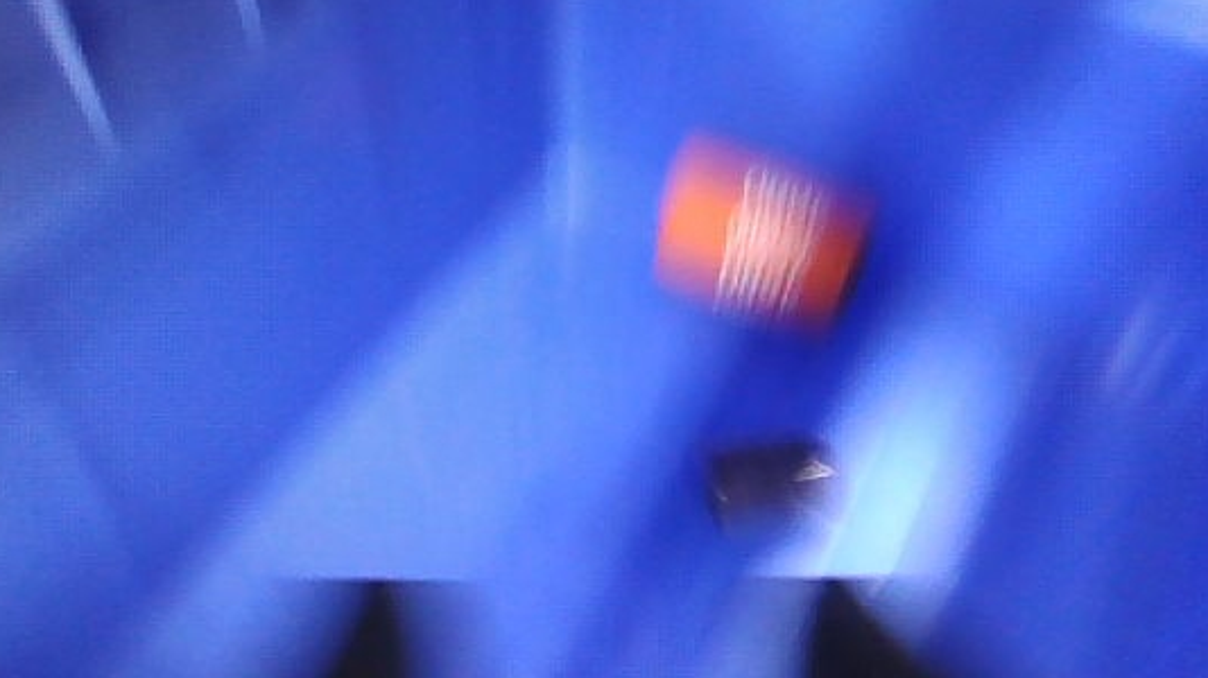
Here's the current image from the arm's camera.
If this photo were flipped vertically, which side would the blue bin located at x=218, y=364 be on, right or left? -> left
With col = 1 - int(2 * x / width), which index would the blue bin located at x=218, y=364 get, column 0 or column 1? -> column 1
